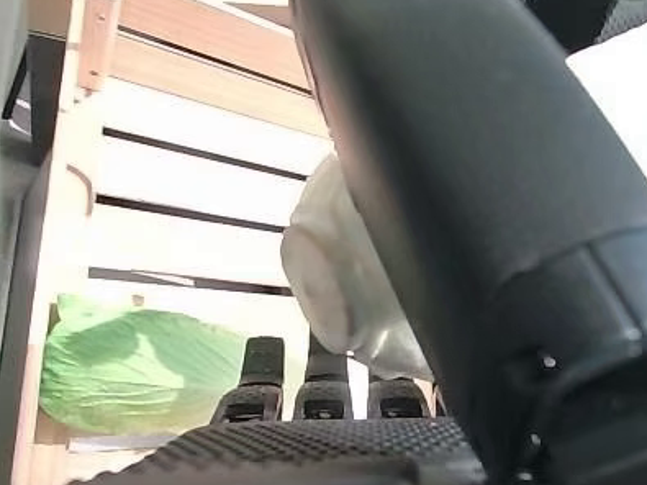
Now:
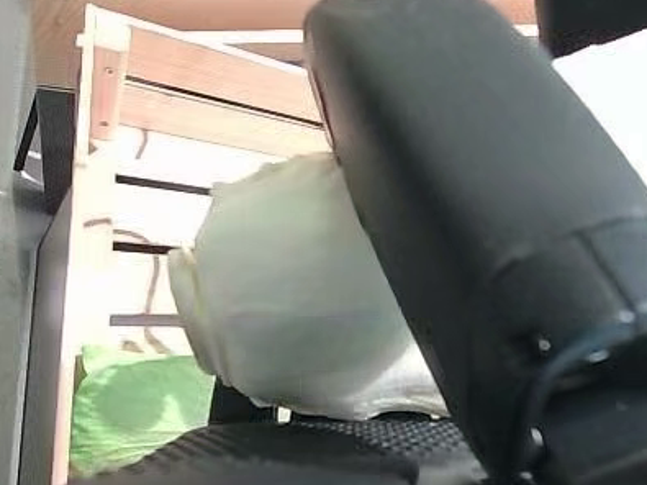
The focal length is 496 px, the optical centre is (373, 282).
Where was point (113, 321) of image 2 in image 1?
[92, 274]
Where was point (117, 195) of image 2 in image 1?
[103, 148]
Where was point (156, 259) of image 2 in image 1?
[140, 215]
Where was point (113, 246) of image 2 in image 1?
[97, 199]
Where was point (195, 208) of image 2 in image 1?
[182, 168]
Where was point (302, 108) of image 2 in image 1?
[297, 75]
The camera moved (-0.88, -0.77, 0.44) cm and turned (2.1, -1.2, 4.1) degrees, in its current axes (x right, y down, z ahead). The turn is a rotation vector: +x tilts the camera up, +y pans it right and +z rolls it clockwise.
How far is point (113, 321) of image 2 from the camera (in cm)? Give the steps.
Match in image 1: (92, 274)
Lens distortion: small
Corrected for the turn = (92, 274) rotated by (-2.1, 1.2, -4.1) degrees = (106, 312)
Parallax in y = 312 - 321 = -9 px, too small to triangulate
Depth: about 44.9 cm
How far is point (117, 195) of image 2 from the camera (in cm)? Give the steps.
Match in image 1: (103, 148)
Lens distortion: small
Corrected for the turn = (103, 148) rotated by (-2.1, 1.2, -4.1) degrees = (110, 188)
Parallax in x = 110 - 117 = -7 px, too small to triangulate
Depth: about 48.6 cm
